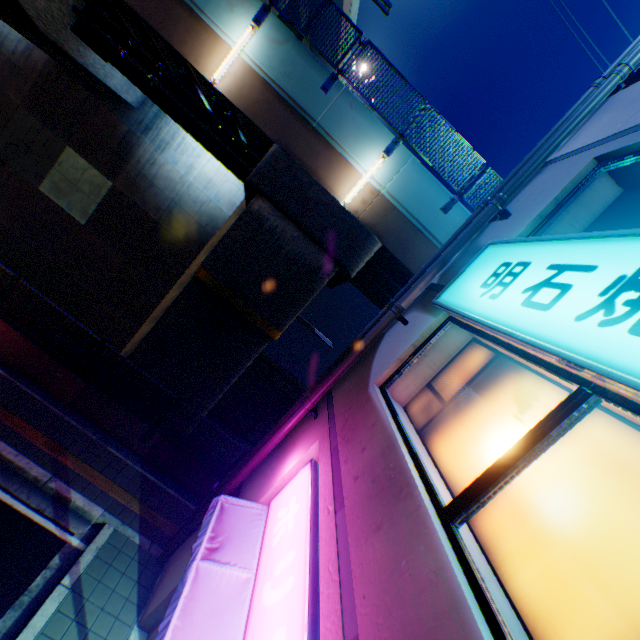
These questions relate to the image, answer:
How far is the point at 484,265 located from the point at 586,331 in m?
2.48

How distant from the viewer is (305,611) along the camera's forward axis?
311 cm

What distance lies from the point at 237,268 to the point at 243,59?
6.00 meters

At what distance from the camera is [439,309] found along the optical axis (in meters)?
5.23

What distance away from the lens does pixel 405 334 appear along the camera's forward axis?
564cm

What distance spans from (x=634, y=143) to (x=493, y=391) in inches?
142

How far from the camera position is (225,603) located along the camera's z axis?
4.17 m

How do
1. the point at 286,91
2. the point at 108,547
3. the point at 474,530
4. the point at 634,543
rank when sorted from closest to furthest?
the point at 634,543, the point at 474,530, the point at 108,547, the point at 286,91

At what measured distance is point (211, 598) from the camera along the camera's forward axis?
13.7ft

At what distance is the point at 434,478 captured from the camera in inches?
139

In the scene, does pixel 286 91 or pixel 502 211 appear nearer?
pixel 502 211

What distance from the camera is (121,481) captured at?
8312 millimetres

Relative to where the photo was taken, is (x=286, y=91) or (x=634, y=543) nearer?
(x=634, y=543)

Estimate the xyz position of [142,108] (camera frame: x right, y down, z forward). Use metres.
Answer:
(-9.65, -11.49, 17.39)

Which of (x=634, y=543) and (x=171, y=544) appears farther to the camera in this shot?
(x=171, y=544)

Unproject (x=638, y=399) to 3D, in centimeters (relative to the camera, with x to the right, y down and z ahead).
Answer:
(200, 50, 201)

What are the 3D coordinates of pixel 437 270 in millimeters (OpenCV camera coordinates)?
(2131, -898, 5805)

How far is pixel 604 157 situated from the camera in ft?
14.7

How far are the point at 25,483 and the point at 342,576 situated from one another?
7883mm

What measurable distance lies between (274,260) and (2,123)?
65.3 feet

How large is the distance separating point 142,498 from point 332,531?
721 cm

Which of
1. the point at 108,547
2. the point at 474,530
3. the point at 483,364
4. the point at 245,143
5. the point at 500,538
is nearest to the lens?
the point at 500,538

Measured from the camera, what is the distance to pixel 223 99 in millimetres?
10945
